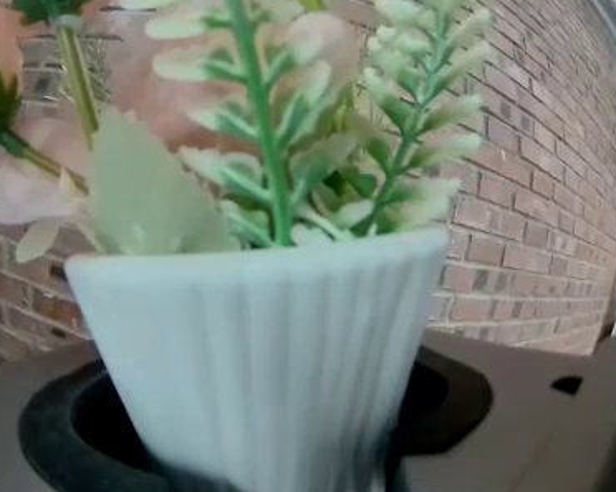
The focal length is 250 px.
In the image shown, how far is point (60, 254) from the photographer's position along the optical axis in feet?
0.875

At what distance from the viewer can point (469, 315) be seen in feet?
1.584

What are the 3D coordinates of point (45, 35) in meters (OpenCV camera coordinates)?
(-0.422, -0.332, 0.174)

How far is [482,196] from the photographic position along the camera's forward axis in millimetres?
437

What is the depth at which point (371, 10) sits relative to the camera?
31.4 centimetres

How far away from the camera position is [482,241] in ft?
1.496

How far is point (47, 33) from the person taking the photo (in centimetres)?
17.4

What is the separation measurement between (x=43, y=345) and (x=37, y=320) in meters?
0.049

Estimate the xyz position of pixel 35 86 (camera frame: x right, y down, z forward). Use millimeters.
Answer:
(-421, -234, 195)

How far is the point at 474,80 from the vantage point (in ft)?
1.288

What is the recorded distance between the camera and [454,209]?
422 mm

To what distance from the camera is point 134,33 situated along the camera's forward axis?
22.6cm

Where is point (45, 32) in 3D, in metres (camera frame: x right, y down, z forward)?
(-0.424, -0.340, 0.171)
